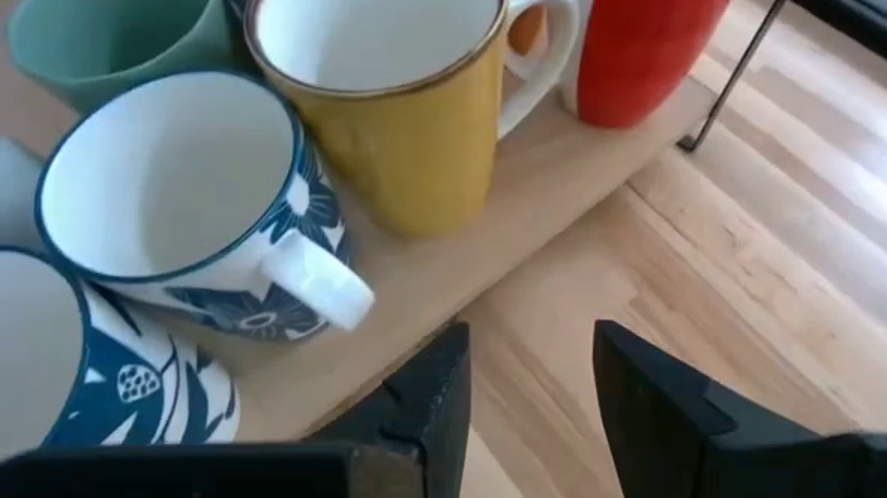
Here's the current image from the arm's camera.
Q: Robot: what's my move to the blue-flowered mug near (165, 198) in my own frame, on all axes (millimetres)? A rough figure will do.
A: Left 128 mm, up 15 mm, forward 76 mm
